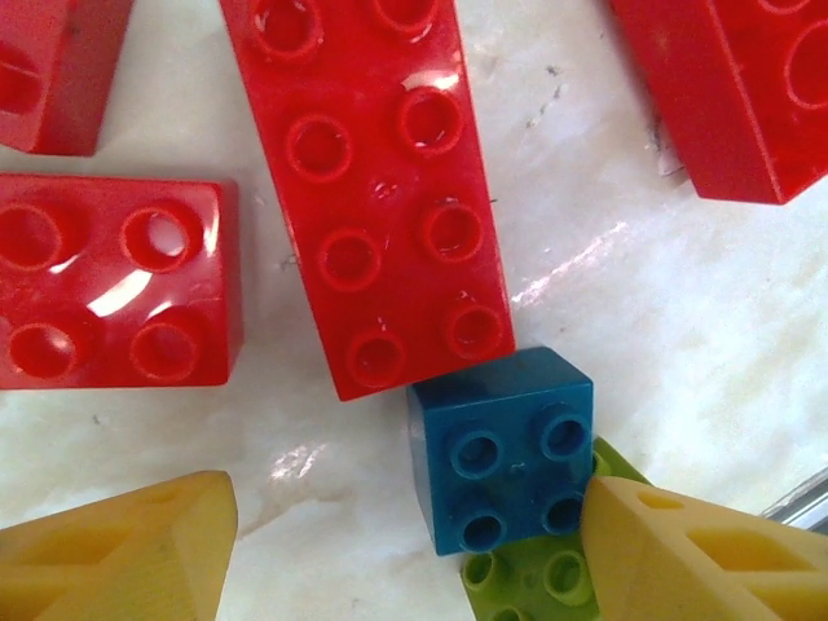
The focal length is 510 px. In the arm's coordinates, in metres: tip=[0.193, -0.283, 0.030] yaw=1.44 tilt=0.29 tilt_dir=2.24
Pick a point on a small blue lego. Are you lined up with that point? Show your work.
Small blue lego: pixel (502, 446)
Spot straight below the gripper: (398, 467)
Offset right in the image ≈ 0.016 m
Offset up in the image ≈ 0.011 m
Image right, in the arm's axes = (cos(yaw), sin(yaw)) = (cos(1.44), sin(1.44)) = (0.130, 0.991)
Image up, in the arm's axes = (-sin(yaw), cos(yaw)) = (-0.991, 0.130)
Move = offset right × image right + offset up × image up = 0.016 × (0.130, 0.991) + 0.011 × (-0.991, 0.130) = (-0.009, 0.017) m
Goal = tip + move = (0.193, -0.283) + (-0.009, 0.017) = (0.184, -0.266) m
Distance to move = √((-0.009)² + 0.017²) = 0.019 m
Lined up (within 0.02 m)? 0.019 < 0.02, so yes
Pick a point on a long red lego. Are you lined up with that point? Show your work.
Long red lego: pixel (369, 181)
Spot straight below the gripper: (398, 467)
Offset right in the image ≈ -0.007 m
Offset up in the image ≈ 0.057 m
Image right, in the arm's axes = (cos(yaw), sin(yaw)) = (cos(1.44), sin(1.44)) = (0.130, 0.991)
Image up, in the arm's axes = (-sin(yaw), cos(yaw)) = (-0.991, 0.130)
Move = offset right × image right + offset up × image up = -0.007 × (0.130, 0.991) + 0.057 × (-0.991, 0.130) = (-0.057, 0.000) m
Goal = tip + move = (0.193, -0.283) + (-0.057, 0.000) = (0.136, -0.283) m
Distance to move = √((-0.057)² + 0.000²) = 0.057 m
Lined up (within 0.02 m)? 0.057 ≥ 0.02, so no
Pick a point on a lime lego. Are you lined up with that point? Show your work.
Lime lego: pixel (537, 582)
Spot straight below the gripper: (398, 467)
Offset right in the image ≈ 0.025 m
Offset up in the image ≈ -0.020 m
Image right, in the arm's axes = (cos(yaw), sin(yaw)) = (cos(1.44), sin(1.44)) = (0.130, 0.991)
Image up, in the arm's axes = (-sin(yaw), cos(yaw)) = (-0.991, 0.130)
Move = offset right × image right + offset up × image up = 0.025 × (0.130, 0.991) + (-0.020) × (-0.991, 0.130) = (0.023, 0.022) m
Goal = tip + move = (0.193, -0.283) + (0.023, 0.022) = (0.216, -0.261) m
Distance to move = √(0.023² + 0.022²) = 0.032 m
Lined up (within 0.02 m)? 0.032 ≥ 0.02, so no
